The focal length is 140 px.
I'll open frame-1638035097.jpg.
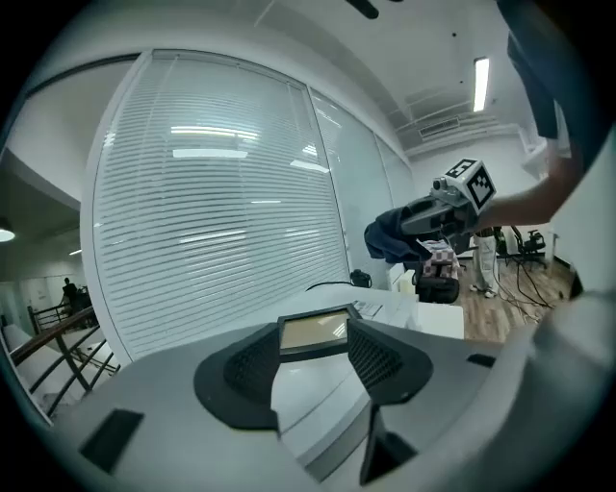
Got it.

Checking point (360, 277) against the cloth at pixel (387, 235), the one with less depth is the cloth at pixel (387, 235).
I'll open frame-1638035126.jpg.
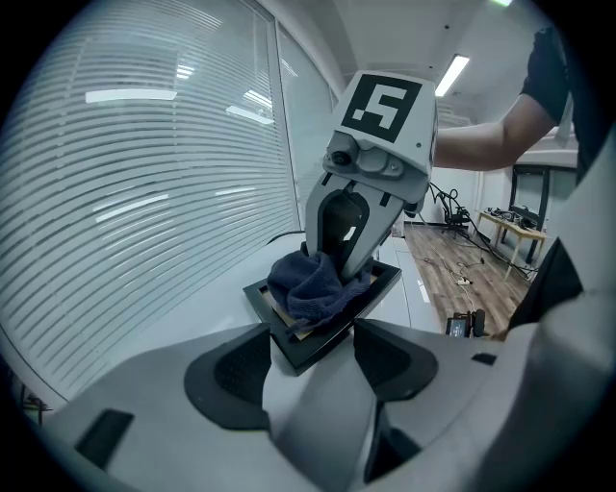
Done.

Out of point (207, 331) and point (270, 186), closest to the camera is point (207, 331).
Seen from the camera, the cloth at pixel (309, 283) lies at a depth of 12 cm.
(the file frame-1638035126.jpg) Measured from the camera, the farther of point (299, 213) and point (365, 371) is point (299, 213).
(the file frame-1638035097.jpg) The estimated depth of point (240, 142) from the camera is 52 cm.
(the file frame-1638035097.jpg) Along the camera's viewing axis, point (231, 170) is 50 cm out.
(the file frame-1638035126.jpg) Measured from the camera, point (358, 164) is 11 cm away.
